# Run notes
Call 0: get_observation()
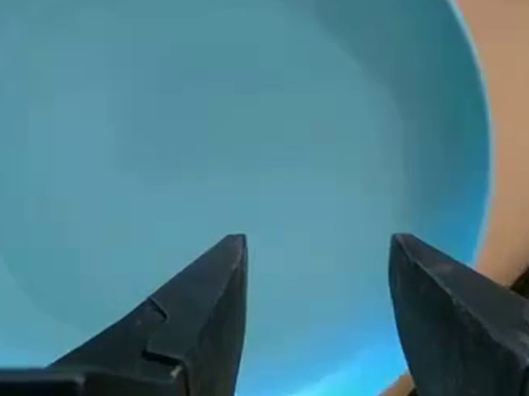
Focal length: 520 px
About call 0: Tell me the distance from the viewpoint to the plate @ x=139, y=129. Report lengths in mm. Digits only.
231
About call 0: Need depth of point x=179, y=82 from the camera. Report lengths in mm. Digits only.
227
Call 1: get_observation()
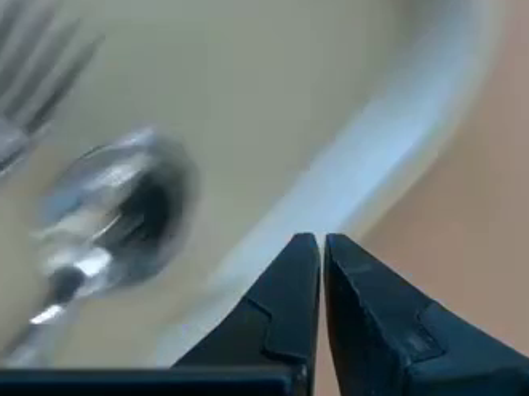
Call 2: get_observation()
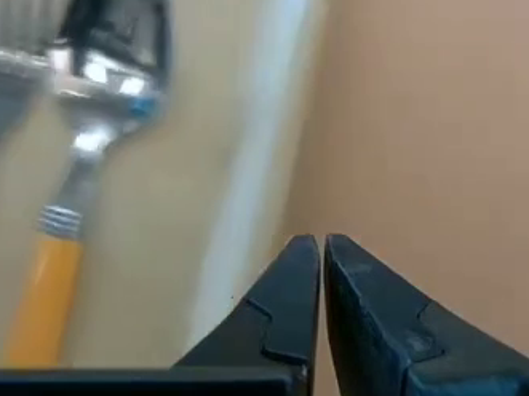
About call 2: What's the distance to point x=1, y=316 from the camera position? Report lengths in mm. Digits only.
188
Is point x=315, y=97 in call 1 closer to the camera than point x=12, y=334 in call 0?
Yes.
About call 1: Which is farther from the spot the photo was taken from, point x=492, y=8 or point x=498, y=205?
point x=498, y=205
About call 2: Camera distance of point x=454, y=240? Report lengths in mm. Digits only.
210
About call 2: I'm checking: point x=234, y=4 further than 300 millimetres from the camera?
No.
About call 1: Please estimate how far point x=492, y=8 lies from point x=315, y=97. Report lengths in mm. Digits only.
68
